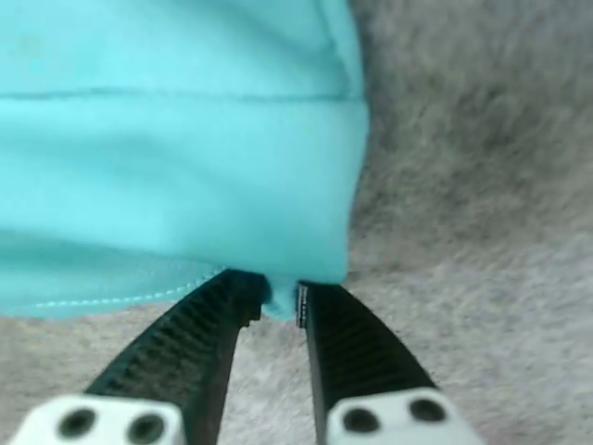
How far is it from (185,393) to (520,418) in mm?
138

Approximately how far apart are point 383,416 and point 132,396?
0.047 metres

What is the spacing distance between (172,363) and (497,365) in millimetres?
103

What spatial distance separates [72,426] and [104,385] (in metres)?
0.011

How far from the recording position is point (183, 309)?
0.338 feet

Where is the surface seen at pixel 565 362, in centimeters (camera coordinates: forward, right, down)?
(13.4, 8.7, 4.6)

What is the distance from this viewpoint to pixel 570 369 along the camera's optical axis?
136 millimetres

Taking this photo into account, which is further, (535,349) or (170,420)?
(535,349)

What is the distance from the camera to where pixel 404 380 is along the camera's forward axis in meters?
0.086

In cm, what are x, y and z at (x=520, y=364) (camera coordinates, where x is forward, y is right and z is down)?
(13.4, 7.3, 4.7)

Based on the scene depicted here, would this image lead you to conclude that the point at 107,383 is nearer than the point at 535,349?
Yes

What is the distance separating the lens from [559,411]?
0.509 feet

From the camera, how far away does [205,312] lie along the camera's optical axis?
102mm

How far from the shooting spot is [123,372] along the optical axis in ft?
0.283

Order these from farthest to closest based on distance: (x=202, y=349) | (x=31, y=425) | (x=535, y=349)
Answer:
1. (x=535, y=349)
2. (x=202, y=349)
3. (x=31, y=425)

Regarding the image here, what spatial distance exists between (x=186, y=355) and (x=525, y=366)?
109 mm

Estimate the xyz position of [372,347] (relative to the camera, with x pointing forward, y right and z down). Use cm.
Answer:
(9.5, 1.8, 2.9)

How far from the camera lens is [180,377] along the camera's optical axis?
8.5cm

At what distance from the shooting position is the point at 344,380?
0.086m

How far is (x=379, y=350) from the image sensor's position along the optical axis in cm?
9.3

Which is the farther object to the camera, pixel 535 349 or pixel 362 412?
pixel 535 349

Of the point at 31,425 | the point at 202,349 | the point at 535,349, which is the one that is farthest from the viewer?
the point at 535,349
